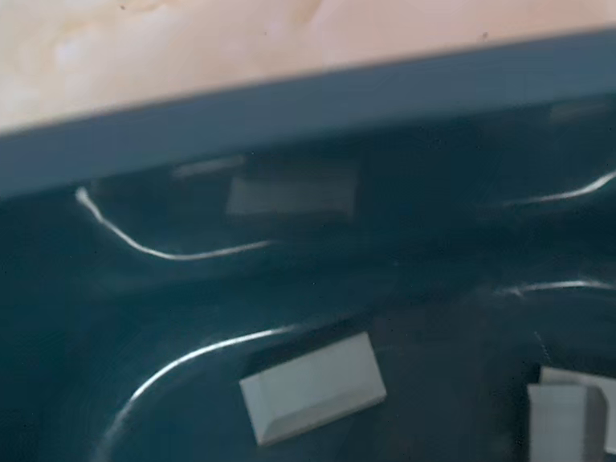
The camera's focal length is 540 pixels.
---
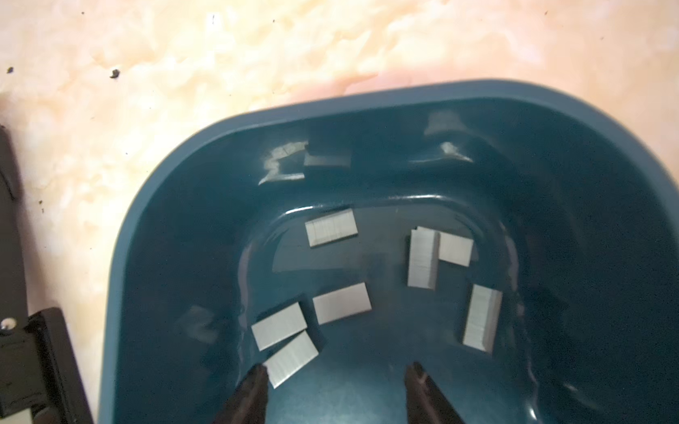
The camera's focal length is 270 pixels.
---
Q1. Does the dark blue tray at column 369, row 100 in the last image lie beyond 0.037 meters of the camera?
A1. Yep.

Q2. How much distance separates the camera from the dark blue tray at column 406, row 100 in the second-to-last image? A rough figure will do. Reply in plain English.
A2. I'd say 0.04 meters.

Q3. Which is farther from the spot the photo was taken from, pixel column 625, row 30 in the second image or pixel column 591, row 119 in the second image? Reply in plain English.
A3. That's pixel column 625, row 30 in the second image.

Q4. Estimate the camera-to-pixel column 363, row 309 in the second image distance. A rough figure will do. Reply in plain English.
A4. Close to 0.13 meters.

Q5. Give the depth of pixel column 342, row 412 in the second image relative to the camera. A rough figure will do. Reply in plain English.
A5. That's 0.13 meters.

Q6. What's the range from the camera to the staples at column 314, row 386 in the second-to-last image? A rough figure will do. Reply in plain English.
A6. I'd estimate 0.10 meters.

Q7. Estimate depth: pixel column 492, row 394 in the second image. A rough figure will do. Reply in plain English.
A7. That's 0.12 meters.

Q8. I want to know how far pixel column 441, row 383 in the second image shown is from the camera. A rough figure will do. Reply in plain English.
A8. Approximately 0.12 meters.

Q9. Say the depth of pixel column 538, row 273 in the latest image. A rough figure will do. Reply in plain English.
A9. The camera is 0.12 meters from pixel column 538, row 273 in the latest image.

